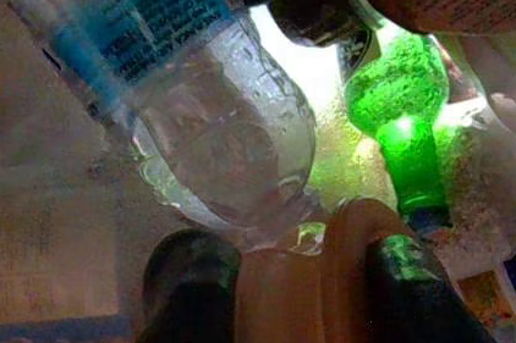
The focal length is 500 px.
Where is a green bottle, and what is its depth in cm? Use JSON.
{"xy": [396, 95], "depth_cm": 32.2}
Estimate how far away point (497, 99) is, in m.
0.30
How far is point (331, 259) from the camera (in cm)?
8.1
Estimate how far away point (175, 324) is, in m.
0.07
